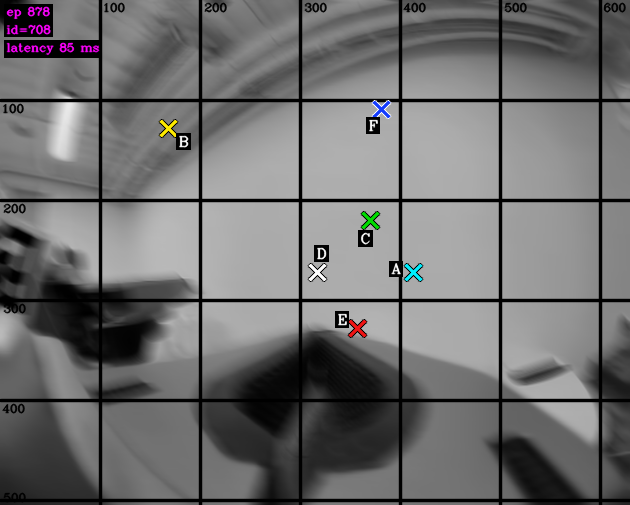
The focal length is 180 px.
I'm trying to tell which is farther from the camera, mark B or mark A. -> Mark B
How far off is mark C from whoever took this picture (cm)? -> Around 99.7 cm
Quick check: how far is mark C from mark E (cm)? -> Around 61.2 cm
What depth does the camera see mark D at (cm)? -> Around 111.2 cm
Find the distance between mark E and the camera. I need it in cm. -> Around 100.5 cm
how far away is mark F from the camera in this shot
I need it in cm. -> Around 96.8 cm
